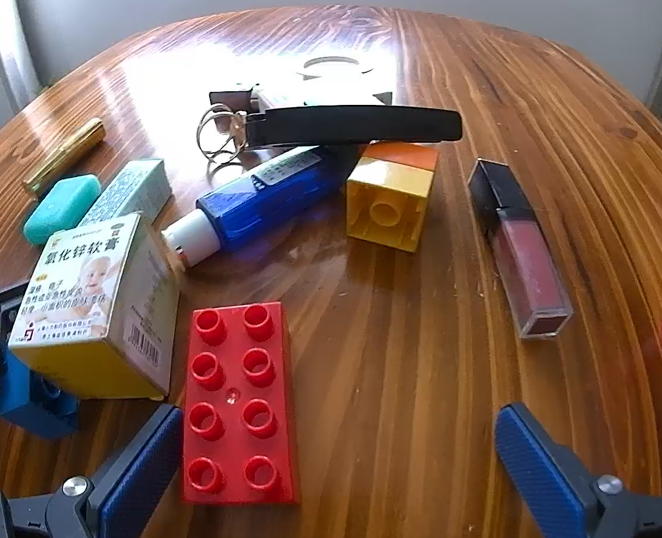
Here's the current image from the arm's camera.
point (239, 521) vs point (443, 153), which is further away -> Point (443, 153)
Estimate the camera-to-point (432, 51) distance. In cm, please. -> ~36.3 cm
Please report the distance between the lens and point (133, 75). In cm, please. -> ~37.4 cm
